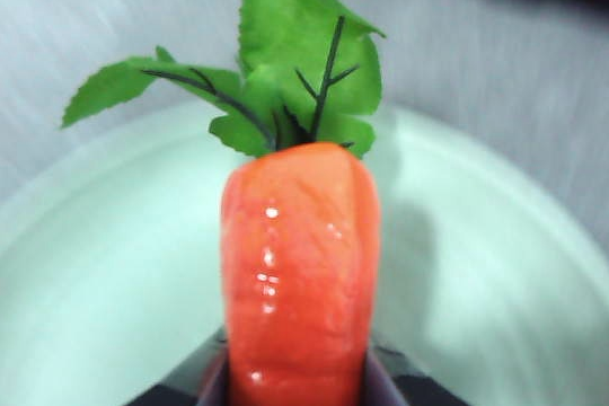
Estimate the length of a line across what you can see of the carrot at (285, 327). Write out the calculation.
Real size ≈ 3.1 cm
Endpoints: (226, 327), (369, 327)
Size in the image = 369 − 226 = 143 px
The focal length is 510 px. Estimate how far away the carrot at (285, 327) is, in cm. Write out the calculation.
Depth = focal length × real size / size in the image = 510 × 3.1 / 143 = 11.1 cm
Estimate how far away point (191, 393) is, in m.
0.093
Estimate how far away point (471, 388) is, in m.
0.139
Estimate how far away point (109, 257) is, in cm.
18.2
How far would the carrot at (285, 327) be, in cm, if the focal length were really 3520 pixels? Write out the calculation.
Depth = focal length × real size / size in the image = 3520 × 3.1 / 143 = 76.3 cm
